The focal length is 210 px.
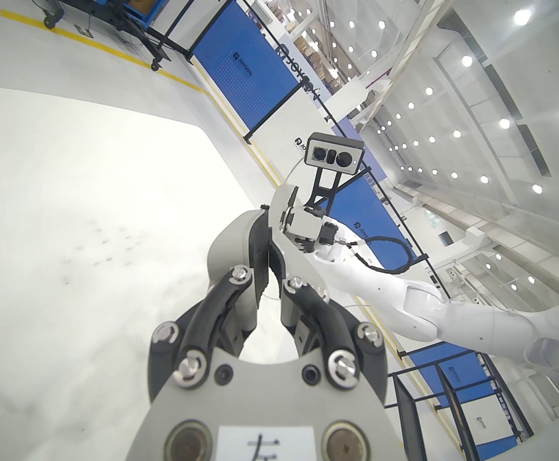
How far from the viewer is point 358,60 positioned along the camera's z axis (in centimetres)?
560.2

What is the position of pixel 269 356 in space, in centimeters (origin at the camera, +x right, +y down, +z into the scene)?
(-0.4, 24.8, 40.5)

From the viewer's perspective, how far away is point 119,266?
261 mm

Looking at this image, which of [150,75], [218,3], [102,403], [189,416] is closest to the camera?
[189,416]

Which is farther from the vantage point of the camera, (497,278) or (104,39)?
(497,278)

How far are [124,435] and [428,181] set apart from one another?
825.4 cm

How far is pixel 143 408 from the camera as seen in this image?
8.32 inches

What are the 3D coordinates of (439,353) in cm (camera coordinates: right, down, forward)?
(259.7, 191.0, 304.9)

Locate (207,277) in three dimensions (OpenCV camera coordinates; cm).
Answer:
(-11.5, 8.4, 37.3)

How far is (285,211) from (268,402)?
0.447 feet

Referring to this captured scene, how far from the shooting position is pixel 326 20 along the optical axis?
540.8 centimetres

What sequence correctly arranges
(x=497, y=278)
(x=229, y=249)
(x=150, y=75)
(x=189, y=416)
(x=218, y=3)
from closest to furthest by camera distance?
1. (x=189, y=416)
2. (x=229, y=249)
3. (x=150, y=75)
4. (x=218, y=3)
5. (x=497, y=278)

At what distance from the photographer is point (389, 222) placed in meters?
2.752

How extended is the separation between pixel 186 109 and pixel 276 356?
2434 millimetres

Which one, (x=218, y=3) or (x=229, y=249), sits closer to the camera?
(x=229, y=249)

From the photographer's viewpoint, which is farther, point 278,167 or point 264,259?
point 278,167

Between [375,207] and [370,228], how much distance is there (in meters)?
0.307

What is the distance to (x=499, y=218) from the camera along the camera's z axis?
474.7 centimetres

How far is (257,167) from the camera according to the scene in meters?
2.834

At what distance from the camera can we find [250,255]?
0.102 m

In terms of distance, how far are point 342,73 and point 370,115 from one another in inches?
58.13

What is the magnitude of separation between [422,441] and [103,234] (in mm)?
2392

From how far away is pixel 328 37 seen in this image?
18.386 ft
